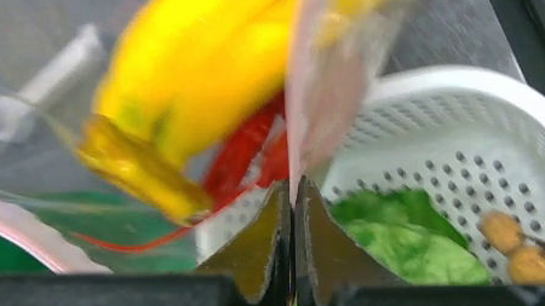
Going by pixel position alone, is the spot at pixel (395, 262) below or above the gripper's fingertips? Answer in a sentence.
In the photo, the spot at pixel (395, 262) is below the gripper's fingertips.
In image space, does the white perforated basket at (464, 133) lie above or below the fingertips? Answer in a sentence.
The white perforated basket at (464, 133) appears above the fingertips in the shot.
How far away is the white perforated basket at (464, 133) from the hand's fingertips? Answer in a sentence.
The white perforated basket at (464, 133) is 19.7 centimeters away.
